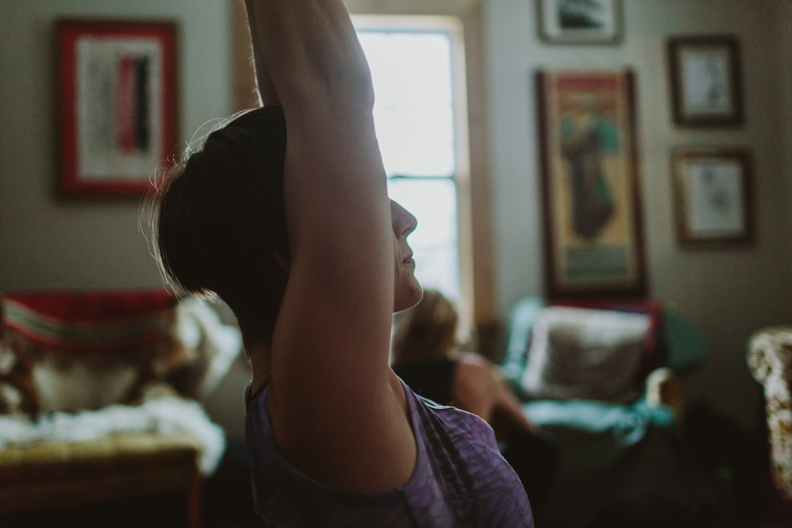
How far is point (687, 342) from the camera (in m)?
2.73
